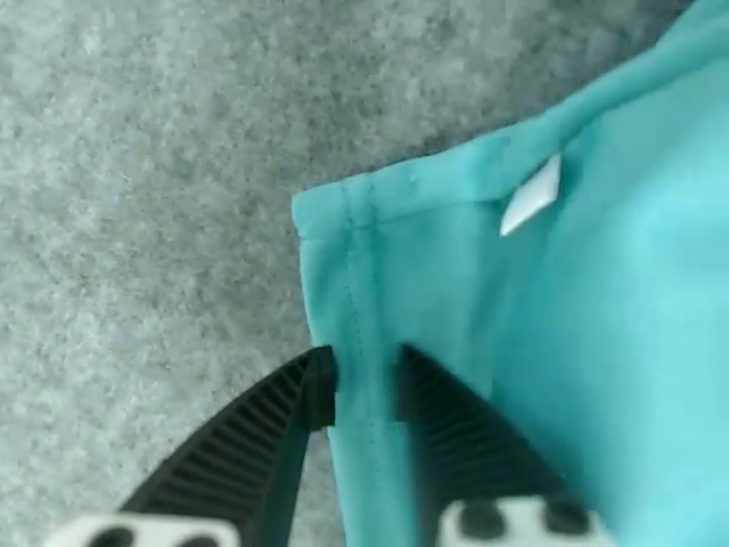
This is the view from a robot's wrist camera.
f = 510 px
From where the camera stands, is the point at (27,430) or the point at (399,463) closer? The point at (399,463).
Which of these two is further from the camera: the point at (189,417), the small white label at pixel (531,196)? The point at (189,417).
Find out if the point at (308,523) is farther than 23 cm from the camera No.
